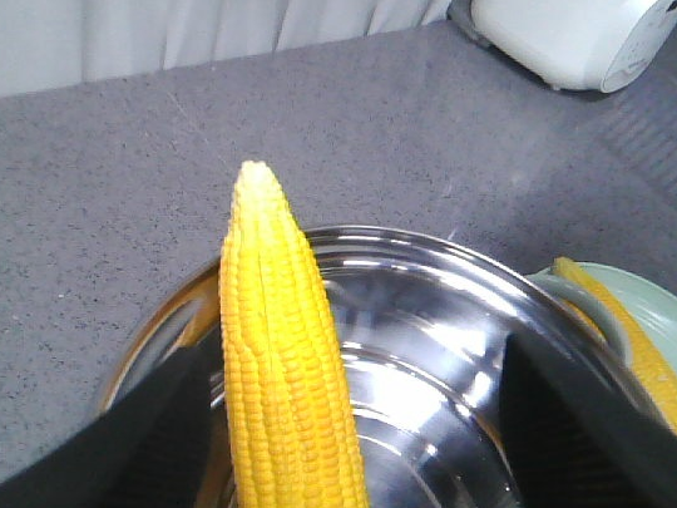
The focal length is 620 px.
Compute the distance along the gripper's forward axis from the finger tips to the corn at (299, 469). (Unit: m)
0.081 m.

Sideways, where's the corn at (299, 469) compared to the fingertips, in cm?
1.9 cm to the left.

